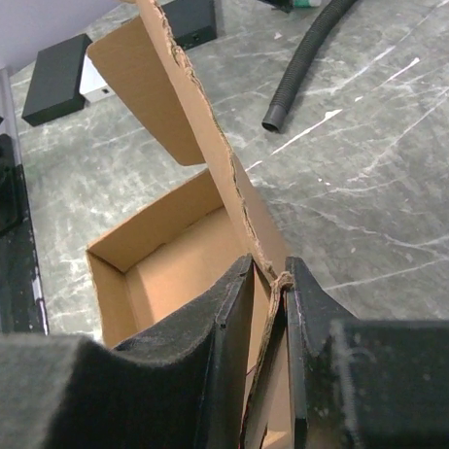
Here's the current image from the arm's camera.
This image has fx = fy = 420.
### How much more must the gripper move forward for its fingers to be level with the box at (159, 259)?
19.2 centimeters

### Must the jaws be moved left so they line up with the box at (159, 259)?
yep

